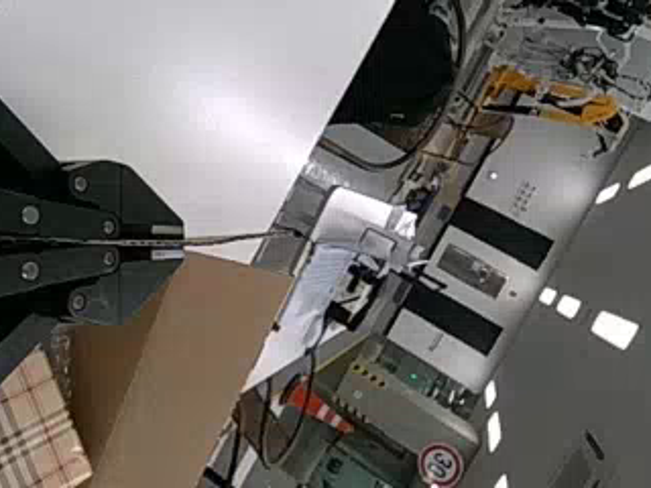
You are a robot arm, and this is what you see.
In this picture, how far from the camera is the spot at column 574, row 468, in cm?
363.3 cm.
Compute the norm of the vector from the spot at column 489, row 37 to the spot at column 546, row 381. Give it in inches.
That's roughly 173.4 in.
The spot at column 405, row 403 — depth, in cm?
The depth is 768.9 cm.
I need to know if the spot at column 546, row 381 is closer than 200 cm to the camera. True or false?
false
